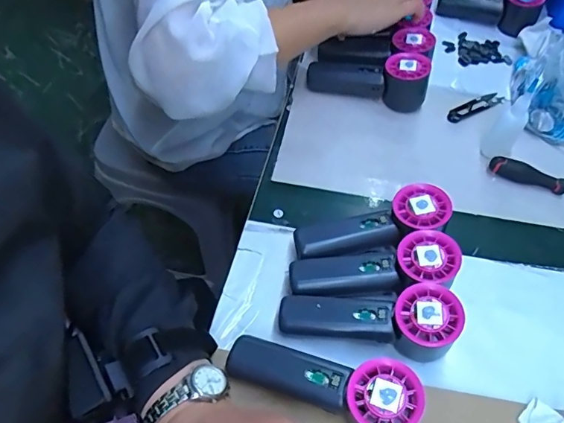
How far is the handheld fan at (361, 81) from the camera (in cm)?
57.5
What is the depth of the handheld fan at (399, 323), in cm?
39.0
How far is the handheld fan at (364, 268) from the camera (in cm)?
41.2
